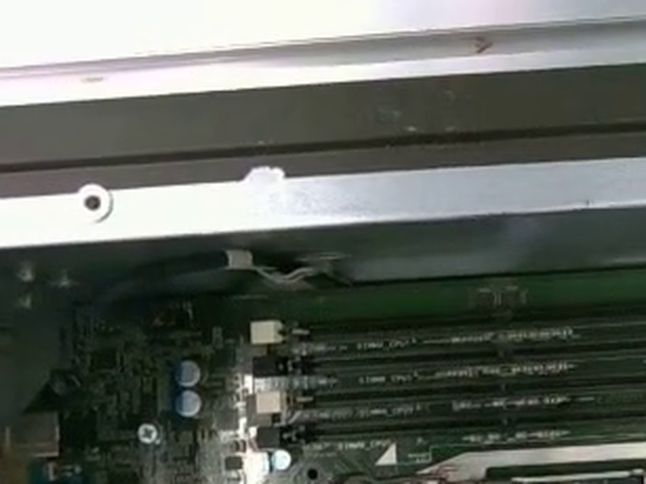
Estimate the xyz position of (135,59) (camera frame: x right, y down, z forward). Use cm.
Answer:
(-6.3, -6.2, 30.7)

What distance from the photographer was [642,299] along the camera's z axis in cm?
24.3

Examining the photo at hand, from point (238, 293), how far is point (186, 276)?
29 mm

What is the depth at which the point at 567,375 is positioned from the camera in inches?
9.56

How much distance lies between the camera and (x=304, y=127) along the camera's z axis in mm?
111

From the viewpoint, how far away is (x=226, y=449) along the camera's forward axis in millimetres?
257

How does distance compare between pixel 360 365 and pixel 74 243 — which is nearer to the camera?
pixel 74 243

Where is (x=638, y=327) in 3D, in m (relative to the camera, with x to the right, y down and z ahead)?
(0.095, 0.025, 0.242)

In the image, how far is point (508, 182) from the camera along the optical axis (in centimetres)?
10.7

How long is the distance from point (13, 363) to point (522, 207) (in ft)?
0.46

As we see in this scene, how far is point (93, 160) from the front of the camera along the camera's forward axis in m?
0.12

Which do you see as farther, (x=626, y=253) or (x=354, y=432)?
(x=354, y=432)

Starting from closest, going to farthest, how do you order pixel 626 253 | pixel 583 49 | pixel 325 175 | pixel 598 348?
pixel 325 175, pixel 626 253, pixel 598 348, pixel 583 49

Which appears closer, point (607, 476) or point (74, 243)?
point (74, 243)

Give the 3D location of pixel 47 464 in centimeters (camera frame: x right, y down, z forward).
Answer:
(-8.3, 6.8, 25.9)

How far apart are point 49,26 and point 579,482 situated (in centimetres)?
23.5

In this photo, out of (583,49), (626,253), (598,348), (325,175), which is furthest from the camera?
(583,49)

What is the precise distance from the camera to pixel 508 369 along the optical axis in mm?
246

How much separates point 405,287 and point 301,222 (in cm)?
14.7

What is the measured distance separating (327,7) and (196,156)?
19.9 centimetres

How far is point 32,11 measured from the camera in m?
0.31

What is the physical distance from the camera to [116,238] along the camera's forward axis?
0.377 feet
